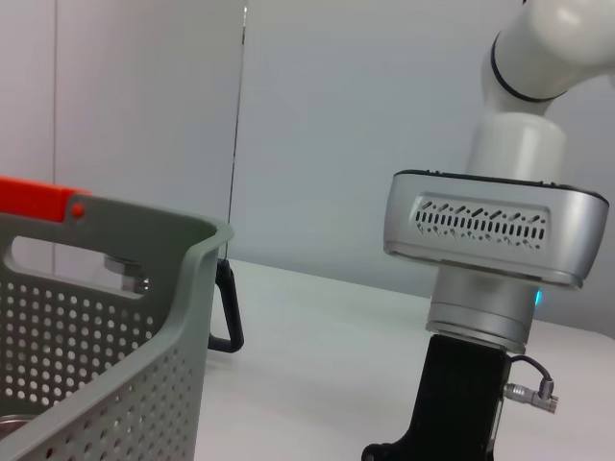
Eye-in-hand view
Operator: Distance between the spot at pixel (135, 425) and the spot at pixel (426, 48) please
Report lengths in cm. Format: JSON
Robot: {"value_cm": 71.6}
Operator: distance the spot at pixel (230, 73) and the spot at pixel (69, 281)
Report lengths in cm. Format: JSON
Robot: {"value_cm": 54.6}
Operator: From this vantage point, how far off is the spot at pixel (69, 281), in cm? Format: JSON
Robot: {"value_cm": 40.3}
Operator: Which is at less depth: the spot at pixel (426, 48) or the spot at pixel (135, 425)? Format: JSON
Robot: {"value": "spot at pixel (135, 425)"}
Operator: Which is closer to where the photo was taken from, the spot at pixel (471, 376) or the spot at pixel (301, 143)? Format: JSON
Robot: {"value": "spot at pixel (471, 376)"}
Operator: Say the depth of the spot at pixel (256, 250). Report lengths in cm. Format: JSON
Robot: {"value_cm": 95.8}
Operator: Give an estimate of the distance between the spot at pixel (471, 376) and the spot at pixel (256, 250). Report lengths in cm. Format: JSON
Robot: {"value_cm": 63.1}
